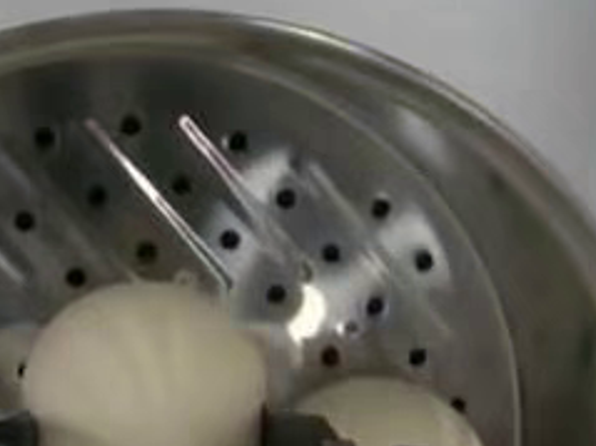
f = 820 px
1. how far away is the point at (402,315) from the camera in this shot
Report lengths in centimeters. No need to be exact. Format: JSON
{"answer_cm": 30}
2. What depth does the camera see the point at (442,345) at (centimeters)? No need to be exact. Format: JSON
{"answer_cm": 30}
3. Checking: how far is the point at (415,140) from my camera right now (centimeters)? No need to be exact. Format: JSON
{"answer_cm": 28}
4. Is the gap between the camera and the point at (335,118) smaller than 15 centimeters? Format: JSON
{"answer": false}
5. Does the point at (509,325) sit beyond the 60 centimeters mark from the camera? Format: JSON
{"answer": false}
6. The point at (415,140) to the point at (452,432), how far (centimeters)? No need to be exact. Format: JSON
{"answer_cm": 9}
